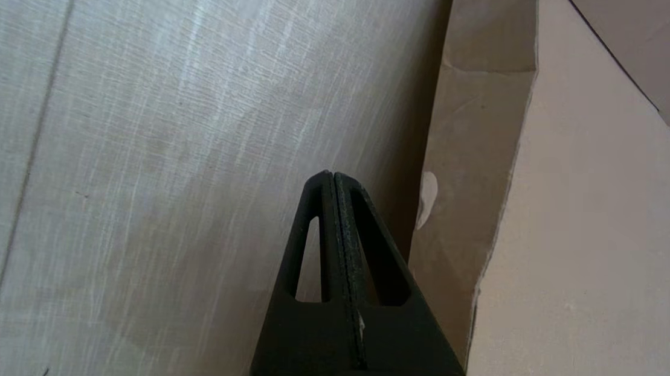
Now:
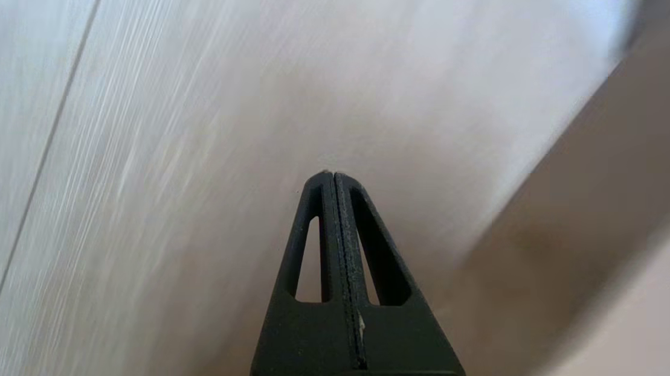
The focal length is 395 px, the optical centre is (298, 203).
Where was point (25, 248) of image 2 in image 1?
[52, 90]
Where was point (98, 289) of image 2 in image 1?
[162, 169]
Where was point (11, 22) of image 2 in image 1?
out of view
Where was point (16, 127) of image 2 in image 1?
out of view
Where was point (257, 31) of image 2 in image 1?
out of view
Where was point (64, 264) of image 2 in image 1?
[113, 124]
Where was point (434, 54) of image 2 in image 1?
out of view
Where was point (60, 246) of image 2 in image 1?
[106, 94]
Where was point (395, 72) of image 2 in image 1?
out of view
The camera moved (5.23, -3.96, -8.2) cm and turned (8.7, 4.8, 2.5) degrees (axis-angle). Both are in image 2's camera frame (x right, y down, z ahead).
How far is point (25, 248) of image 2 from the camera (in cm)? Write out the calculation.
Same point in image 1: (52, 90)
Lens distortion: small
With the camera's turn undone = (52, 90) rotated by (-8.7, -4.8, -2.5) degrees = (8, 160)
Disparity in y = 160 - 248 = -88 px
Pixels from centre = 160 - 203 = -43 px
Depth = (focal length * move down - pixels from centre * move ahead) / disparity = (395 * (-3.96) - (-43) * (-8.2)) / (-88) = (-1564.2 - 352.6) / (-88) = -1916.8 / (-88) = 21.8 cm
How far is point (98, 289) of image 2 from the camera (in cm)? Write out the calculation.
Same point in image 1: (162, 169)
Lens distortion: small
With the camera's turn undone = (162, 169) rotated by (-8.7, -4.8, -2.5) degrees = (124, 236)
Disparity in y = 236 - 289 = -53 px
Pixels from centre = 236 - 203 = 33 px
Depth = (focal length * move down - pixels from centre * move ahead) / disparity = (395 * (-3.96) - 33 * (-8.2)) / (-53) = (-1564.2 - (-270.6)) / (-53) = -1293.6 / (-53) = 24.4 cm
